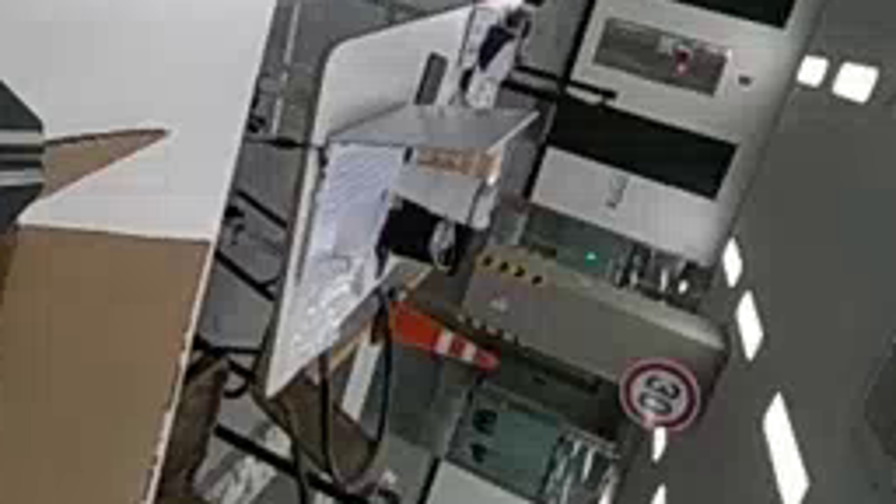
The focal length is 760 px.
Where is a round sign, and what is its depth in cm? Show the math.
Location: (659, 386)
Edge pixels: (621, 395), (698, 395)
Size in pixels = 698 − 621 = 77 px
Physical size ≈ 44.4 cm
Depth = focal length × physical size ÷ size in pixels = 760 × 44.4 ÷ 77 = 438.2 cm
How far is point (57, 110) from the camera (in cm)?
41.7
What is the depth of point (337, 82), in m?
1.07
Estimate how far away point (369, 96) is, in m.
1.20
